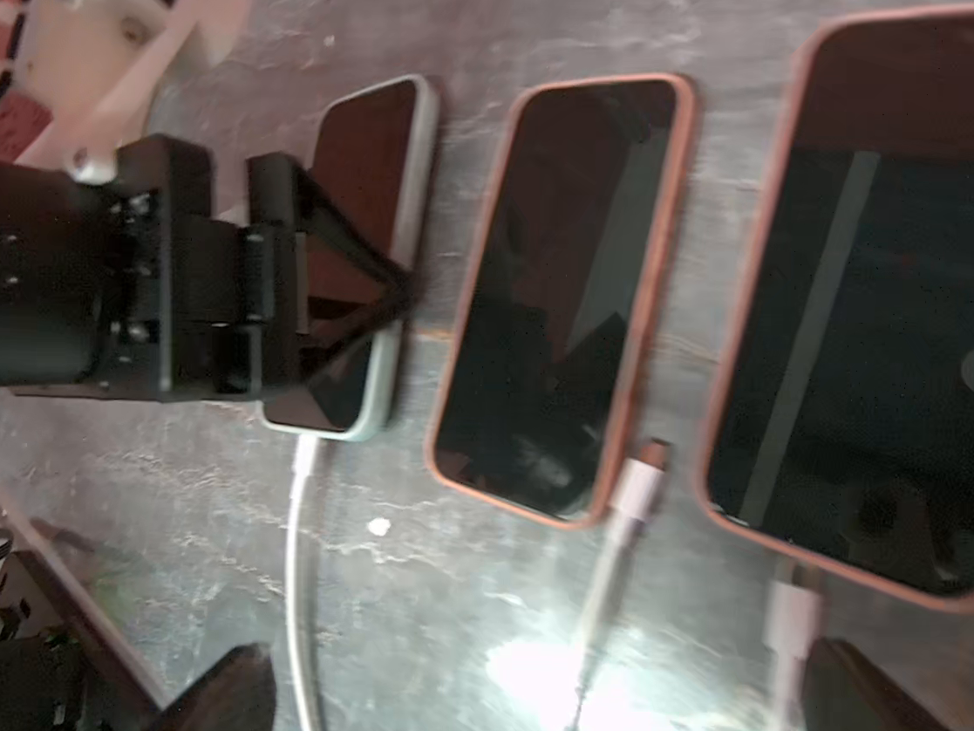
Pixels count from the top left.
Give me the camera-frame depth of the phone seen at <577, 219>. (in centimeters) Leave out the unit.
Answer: 21.6
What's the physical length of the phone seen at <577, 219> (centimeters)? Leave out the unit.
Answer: 15.3
